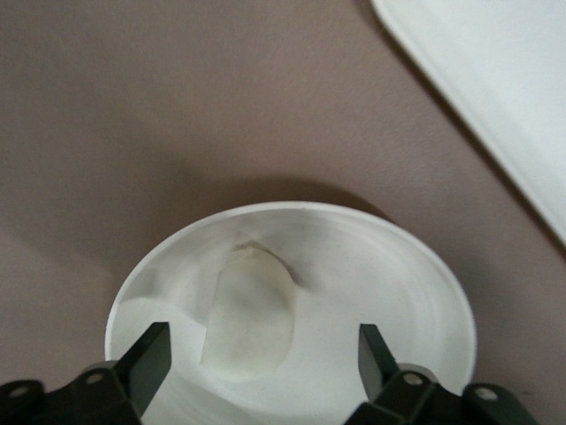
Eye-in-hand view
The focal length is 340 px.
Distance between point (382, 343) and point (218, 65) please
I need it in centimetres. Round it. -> Roughly 14 centimetres.
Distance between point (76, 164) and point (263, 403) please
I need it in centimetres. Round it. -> Roughly 18 centimetres.
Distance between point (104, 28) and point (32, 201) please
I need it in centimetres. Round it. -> Roughly 10 centimetres.
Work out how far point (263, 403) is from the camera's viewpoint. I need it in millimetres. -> Roughly 224 millimetres from the viewpoint.
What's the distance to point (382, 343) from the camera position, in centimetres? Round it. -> Close to 13 centimetres.
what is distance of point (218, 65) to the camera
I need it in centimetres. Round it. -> Roughly 15 centimetres from the viewpoint.
